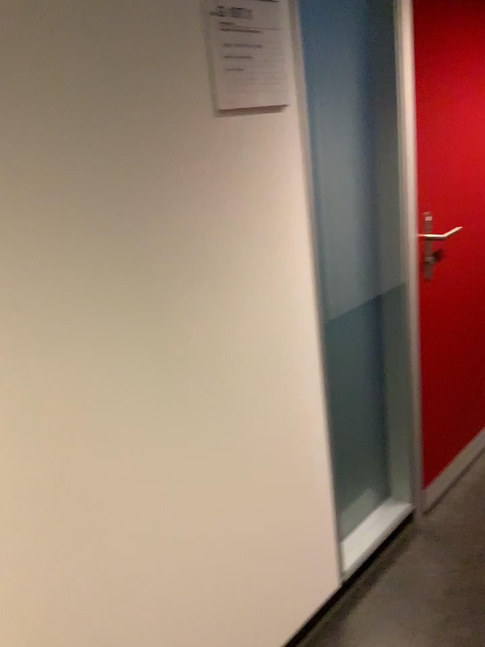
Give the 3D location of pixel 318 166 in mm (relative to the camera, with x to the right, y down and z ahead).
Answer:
(213, -413, 1495)

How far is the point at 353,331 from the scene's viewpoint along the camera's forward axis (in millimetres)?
1792

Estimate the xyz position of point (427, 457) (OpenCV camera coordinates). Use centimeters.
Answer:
(73, 55, 213)

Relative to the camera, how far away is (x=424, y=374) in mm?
2012

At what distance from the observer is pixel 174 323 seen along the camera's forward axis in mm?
1097

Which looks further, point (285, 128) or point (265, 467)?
point (265, 467)

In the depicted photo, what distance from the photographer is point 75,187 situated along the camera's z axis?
90 cm

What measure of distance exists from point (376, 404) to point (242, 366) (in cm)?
83

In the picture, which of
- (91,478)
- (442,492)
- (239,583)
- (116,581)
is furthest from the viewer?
(442,492)

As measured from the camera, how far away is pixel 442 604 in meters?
1.68

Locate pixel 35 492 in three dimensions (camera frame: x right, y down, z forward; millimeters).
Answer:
(-354, 303, 928)

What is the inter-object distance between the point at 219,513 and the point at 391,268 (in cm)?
94

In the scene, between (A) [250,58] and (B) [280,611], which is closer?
(A) [250,58]

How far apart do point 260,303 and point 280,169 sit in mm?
316

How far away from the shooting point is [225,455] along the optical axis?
1249 mm

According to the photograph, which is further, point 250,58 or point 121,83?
point 250,58

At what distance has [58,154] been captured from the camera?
876 mm

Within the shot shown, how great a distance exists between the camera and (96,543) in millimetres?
1030

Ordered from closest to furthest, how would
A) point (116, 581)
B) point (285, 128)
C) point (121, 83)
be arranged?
1. point (121, 83)
2. point (116, 581)
3. point (285, 128)

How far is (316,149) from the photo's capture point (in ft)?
4.82

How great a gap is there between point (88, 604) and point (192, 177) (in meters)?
0.85

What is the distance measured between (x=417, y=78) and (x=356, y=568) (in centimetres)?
158

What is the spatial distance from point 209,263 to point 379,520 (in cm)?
129
